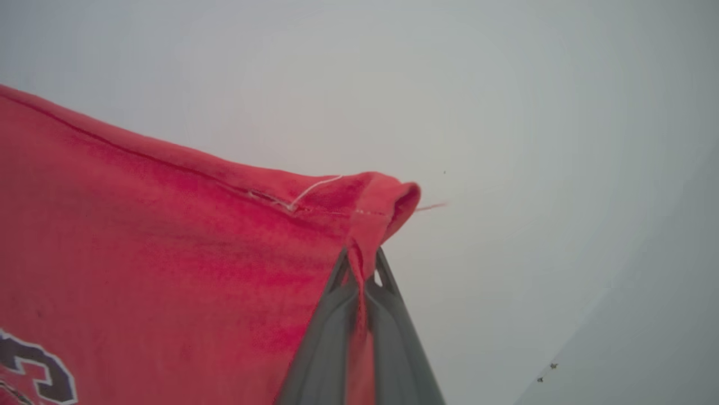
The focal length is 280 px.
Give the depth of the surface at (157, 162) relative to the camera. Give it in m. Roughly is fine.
That's 0.20 metres.
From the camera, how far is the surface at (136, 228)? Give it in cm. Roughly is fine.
Somewhere near 20 centimetres.
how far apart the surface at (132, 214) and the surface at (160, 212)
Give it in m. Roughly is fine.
Best guess: 0.02 metres.
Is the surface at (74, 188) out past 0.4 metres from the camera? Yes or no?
no
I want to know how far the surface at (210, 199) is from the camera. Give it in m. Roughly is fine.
The depth is 0.20 metres.
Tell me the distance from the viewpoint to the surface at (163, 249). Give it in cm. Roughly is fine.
That's 20 centimetres.
